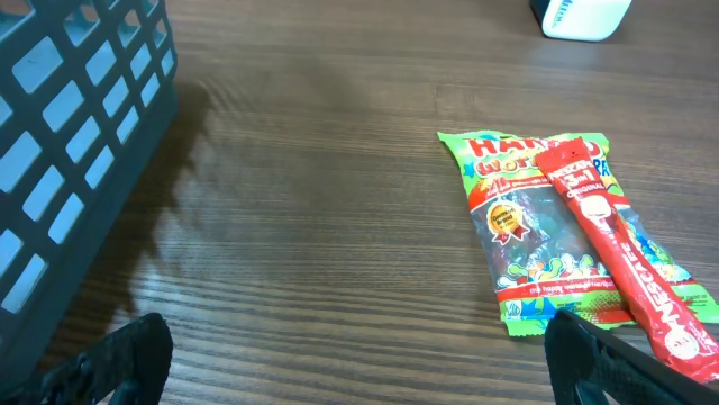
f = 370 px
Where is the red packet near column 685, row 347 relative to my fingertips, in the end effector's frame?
right: 17.5 cm, then down: 8.2 cm, then forward: 6.9 cm
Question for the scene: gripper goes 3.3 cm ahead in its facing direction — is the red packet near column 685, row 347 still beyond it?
yep
